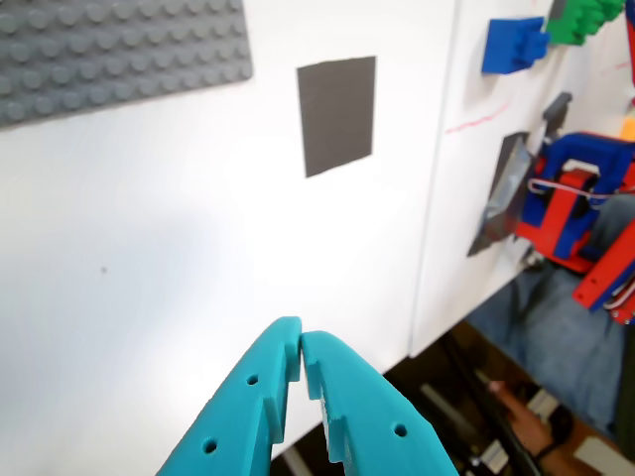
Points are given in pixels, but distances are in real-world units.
The estimated distance from point (600, 231) to point (571, 356) is 15.4 cm.
Of point (577, 283) and point (112, 114), the one sitting further away is point (577, 283).
The depth at point (59, 79) is 11.9 cm.
